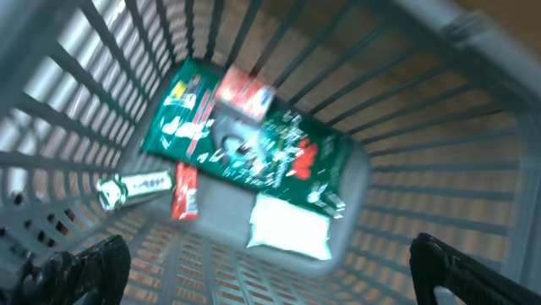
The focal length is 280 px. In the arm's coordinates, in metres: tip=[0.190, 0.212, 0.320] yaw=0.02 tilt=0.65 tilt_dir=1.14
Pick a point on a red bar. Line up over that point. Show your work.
Red bar: at (187, 191)
Spot straight below the gripper: (201, 201)
Offset right in the picture ~ -0.021 m
Offset up in the picture ~ 0.014 m
Picture right, in the arm's axes = (cos(yaw), sin(yaw)) = (cos(0.02), sin(0.02)) = (1.000, 0.020)
Picture up, in the arm's axes = (-sin(yaw), cos(yaw)) = (-0.020, 1.000)
Move = offset right * picture right + offset up * picture up = -0.021 * (1.000, 0.020) + 0.014 * (-0.020, 1.000) = (-0.021, 0.014) m
Goal = tip + move = (0.190, 0.212) + (-0.021, 0.014) = (0.169, 0.226) m
Distance to move = sqrt((-0.021)**2 + 0.014**2) = 0.025 m
Lined up before the move (within 0.02 m)? 0.025 >= 0.02, so no
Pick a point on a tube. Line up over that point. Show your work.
Tube: at (136, 188)
Spot straight below the gripper: (201, 201)
Offset right in the picture ~ -0.078 m
Offset up in the picture ~ 0.018 m
Picture right, in the arm's axes = (cos(yaw), sin(yaw)) = (cos(0.02), sin(0.02)) = (1.000, 0.020)
Picture up, in the arm's axes = (-sin(yaw), cos(yaw)) = (-0.020, 1.000)
Move = offset right * picture right + offset up * picture up = -0.078 * (1.000, 0.020) + 0.018 * (-0.020, 1.000) = (-0.078, 0.016) m
Goal = tip + move = (0.190, 0.212) + (-0.078, 0.016) = (0.112, 0.228) m
Distance to move = sqrt((-0.078)**2 + 0.016**2) = 0.080 m
Lined up before the move (within 0.02 m)? 0.080 >= 0.02, so no
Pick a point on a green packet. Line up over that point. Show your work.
Green packet: at (254, 144)
Spot straight below the gripper: (201, 201)
Offset right in the picture ~ 0.071 m
Offset up in the picture ~ 0.083 m
Picture right, in the arm's axes = (cos(yaw), sin(yaw)) = (cos(0.02), sin(0.02)) = (1.000, 0.020)
Picture up, in the arm's axes = (-sin(yaw), cos(yaw)) = (-0.020, 1.000)
Move = offset right * picture right + offset up * picture up = 0.071 * (1.000, 0.020) + 0.083 * (-0.020, 1.000) = (0.069, 0.084) m
Goal = tip + move = (0.190, 0.212) + (0.069, 0.084) = (0.259, 0.296) m
Distance to move = sqrt(0.069**2 + 0.084**2) = 0.109 m
Lined up before the move (within 0.02 m)? 0.109 >= 0.02, so no
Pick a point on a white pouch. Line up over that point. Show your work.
White pouch: at (292, 224)
Spot straight below the gripper: (201, 201)
Offset right in the picture ~ 0.131 m
Offset up in the picture ~ -0.033 m
Picture right, in the arm's axes = (cos(yaw), sin(yaw)) = (cos(0.02), sin(0.02)) = (1.000, 0.020)
Picture up, in the arm's axes = (-sin(yaw), cos(yaw)) = (-0.020, 1.000)
Move = offset right * picture right + offset up * picture up = 0.131 * (1.000, 0.020) + (-0.033) * (-0.020, 1.000) = (0.132, -0.030) m
Goal = tip + move = (0.190, 0.212) + (0.132, -0.030) = (0.322, 0.182) m
Distance to move = sqrt(0.132**2 + (-0.030)**2) = 0.135 m
Lined up before the move (within 0.02 m)? 0.135 >= 0.02, so no
